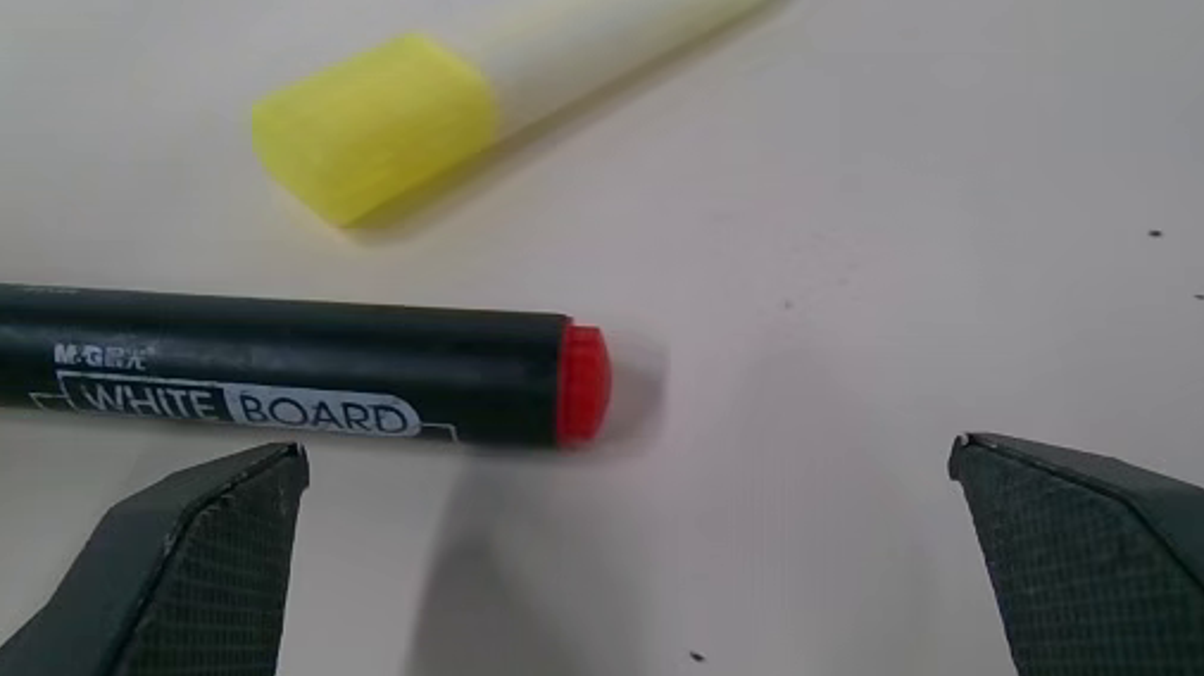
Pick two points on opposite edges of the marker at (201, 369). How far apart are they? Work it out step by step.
True span ≈ 1.7 cm
Edge pixels: (199, 422), (206, 296)
Apparent span = √((206 − 199)² + (422 − 296)²) = 126 px
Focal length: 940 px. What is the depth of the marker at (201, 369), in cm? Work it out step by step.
Distance from the camera = focal length × true span / apparent span = 940 × 1.7 / 126 = 12.7 cm
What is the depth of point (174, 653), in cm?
6.7
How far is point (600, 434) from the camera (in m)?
0.128
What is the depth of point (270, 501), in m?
0.090
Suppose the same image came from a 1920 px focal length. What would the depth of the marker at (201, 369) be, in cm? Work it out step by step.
Distance from the camera = focal length × true span / apparent span = 1920 × 1.7 / 126 = 25.9 cm
